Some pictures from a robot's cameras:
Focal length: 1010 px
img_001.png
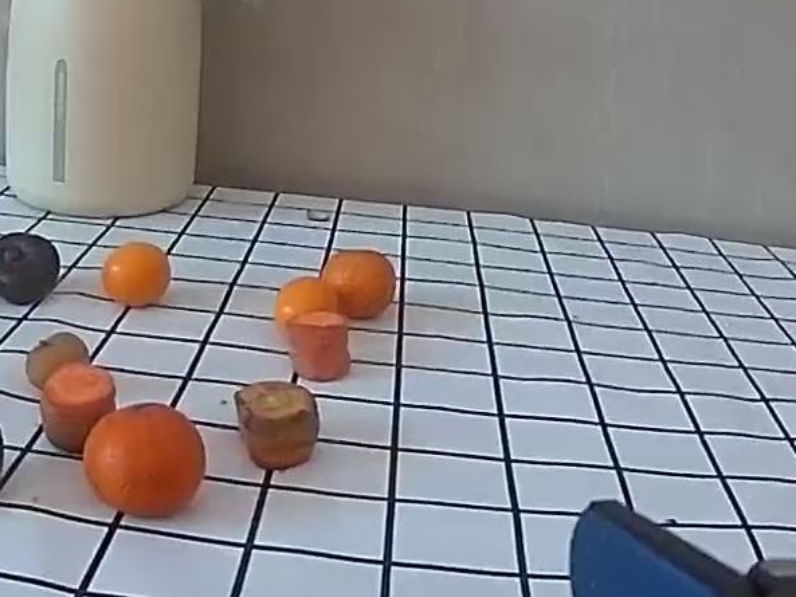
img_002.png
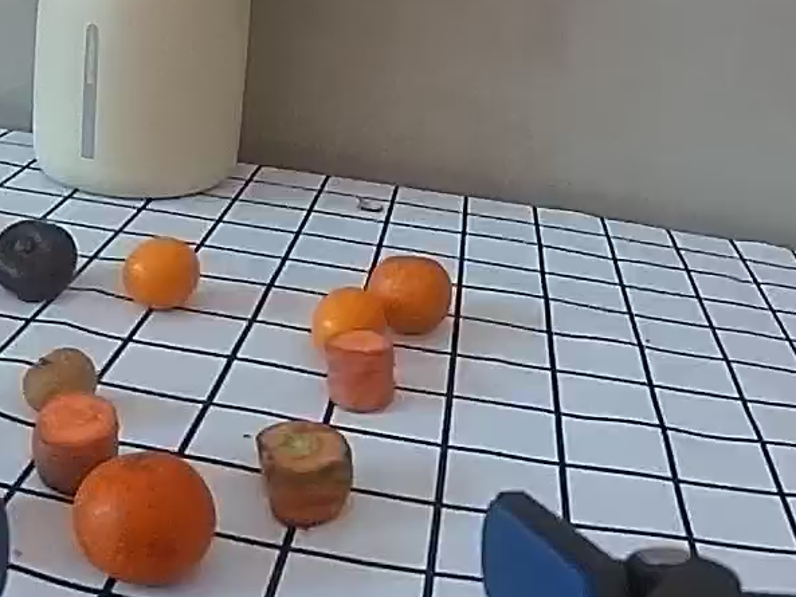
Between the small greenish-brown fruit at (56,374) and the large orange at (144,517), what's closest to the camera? large orange
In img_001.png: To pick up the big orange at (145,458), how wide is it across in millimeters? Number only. 43
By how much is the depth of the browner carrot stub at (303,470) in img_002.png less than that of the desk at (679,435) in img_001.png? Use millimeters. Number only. 98
